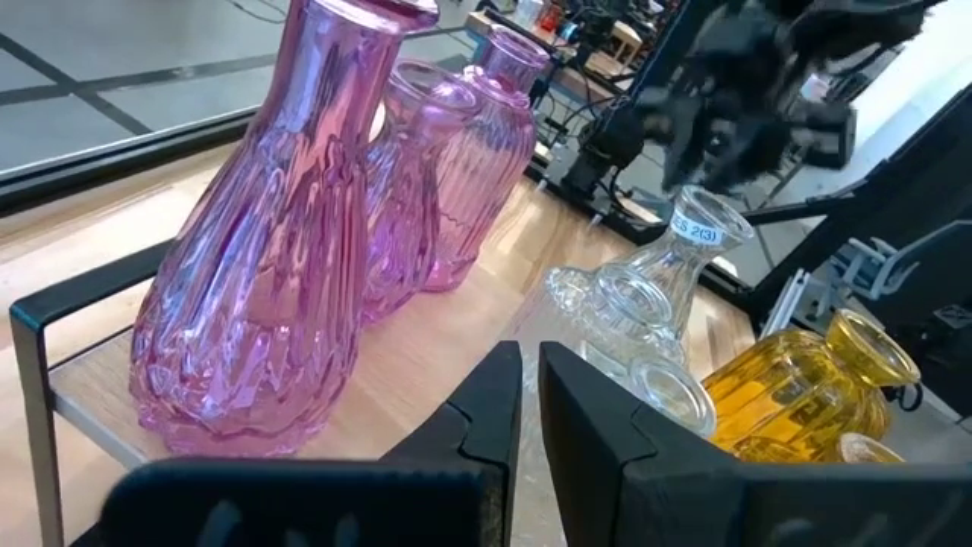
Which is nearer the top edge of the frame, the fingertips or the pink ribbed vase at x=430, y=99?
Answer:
The pink ribbed vase at x=430, y=99 is nearer the top of the frame than the fingertips.
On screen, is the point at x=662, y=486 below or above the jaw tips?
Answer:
The point at x=662, y=486 appears below the jaw tips in the shot.
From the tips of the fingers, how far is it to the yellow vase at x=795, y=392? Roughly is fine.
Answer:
Something like 14 cm.
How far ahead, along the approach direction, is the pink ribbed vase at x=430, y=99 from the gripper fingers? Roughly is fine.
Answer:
9 cm more.
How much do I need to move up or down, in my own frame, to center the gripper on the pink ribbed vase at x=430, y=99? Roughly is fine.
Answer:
6 cm up in the tool frame.
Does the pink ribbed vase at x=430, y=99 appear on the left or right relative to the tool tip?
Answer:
Going by the photo, left.
